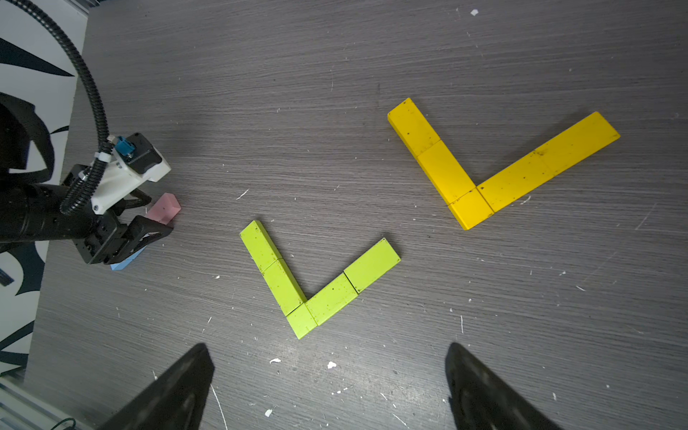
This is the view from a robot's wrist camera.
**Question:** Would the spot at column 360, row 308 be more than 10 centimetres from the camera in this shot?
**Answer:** yes

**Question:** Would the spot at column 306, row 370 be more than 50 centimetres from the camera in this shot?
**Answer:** no

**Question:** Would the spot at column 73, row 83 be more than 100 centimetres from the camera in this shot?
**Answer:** no

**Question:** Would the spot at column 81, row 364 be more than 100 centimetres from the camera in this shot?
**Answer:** no

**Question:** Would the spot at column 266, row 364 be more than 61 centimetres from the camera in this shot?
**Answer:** no

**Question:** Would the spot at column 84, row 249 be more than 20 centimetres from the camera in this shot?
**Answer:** yes

